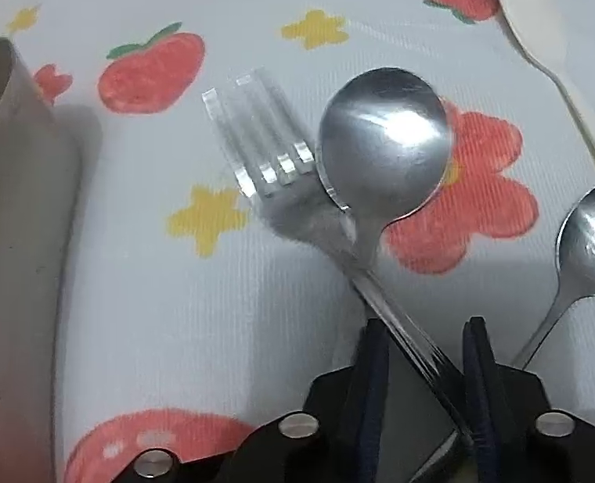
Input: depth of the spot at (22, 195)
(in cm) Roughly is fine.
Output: About 13 cm.
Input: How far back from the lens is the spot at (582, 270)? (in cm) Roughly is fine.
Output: About 13 cm.
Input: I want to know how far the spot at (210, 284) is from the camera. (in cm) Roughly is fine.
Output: About 15 cm.
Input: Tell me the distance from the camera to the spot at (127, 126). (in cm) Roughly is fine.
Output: About 18 cm.
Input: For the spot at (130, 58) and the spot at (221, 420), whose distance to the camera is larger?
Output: The spot at (130, 58).
